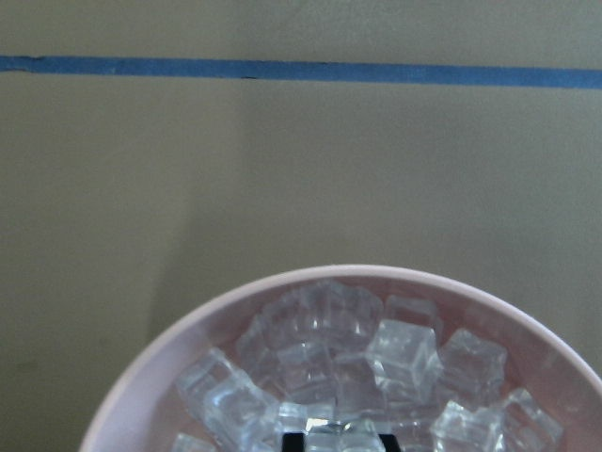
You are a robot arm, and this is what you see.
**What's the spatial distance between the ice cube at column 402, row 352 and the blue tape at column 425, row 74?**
It's about 14.9 cm.

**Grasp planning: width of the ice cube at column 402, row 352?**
Just about 2.9 cm.

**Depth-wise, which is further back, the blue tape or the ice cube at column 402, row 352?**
I'd go with the blue tape.

